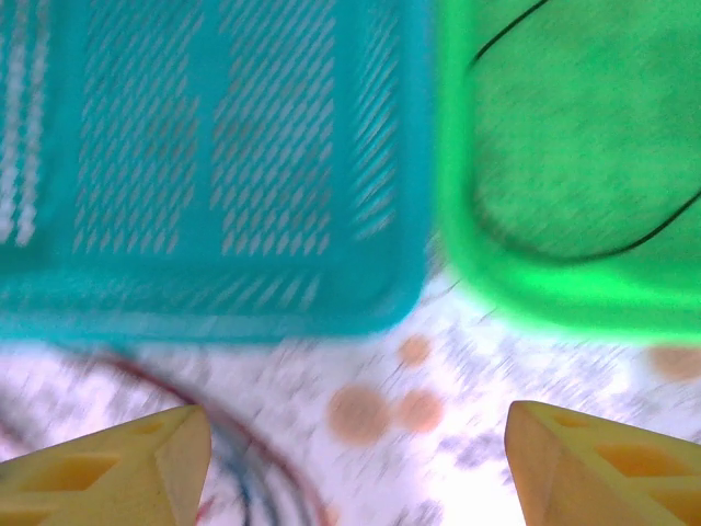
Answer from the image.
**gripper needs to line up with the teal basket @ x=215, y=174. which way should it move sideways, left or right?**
Left.

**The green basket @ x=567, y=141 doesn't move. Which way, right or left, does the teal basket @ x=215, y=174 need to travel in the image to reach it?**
Right.

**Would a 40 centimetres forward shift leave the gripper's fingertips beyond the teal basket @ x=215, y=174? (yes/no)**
Yes.

